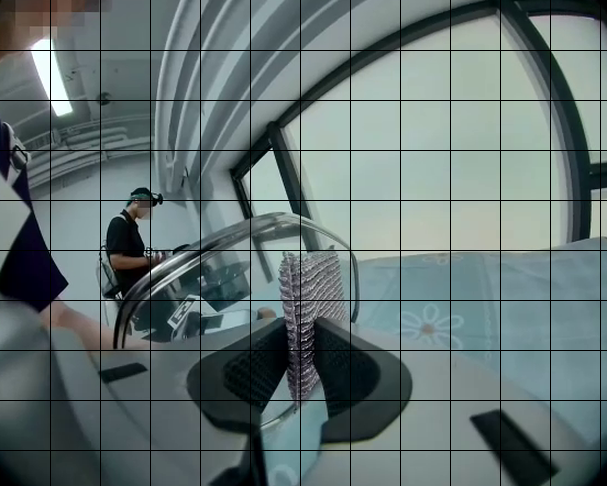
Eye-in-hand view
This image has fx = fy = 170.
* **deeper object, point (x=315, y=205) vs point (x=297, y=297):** Point (x=315, y=205)
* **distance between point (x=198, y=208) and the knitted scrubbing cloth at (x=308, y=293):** 270 centimeters
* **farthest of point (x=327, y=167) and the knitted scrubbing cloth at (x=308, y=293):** Point (x=327, y=167)
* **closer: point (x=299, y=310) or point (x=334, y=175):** Point (x=299, y=310)
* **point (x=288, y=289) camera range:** 10 centimeters
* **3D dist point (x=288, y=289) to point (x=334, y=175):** 112 centimeters
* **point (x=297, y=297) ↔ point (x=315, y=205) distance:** 124 centimeters
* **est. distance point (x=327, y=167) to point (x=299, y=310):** 116 centimeters
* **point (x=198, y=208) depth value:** 222 centimeters
